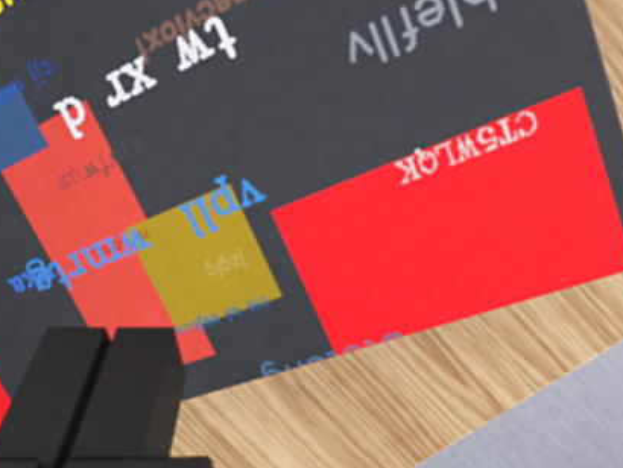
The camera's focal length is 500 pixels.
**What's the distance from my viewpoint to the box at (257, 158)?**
124 millimeters

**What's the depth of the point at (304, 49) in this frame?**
115 millimeters

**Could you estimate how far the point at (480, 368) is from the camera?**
214 millimeters

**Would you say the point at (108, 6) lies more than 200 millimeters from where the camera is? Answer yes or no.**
no

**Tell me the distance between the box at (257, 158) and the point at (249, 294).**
36 millimeters

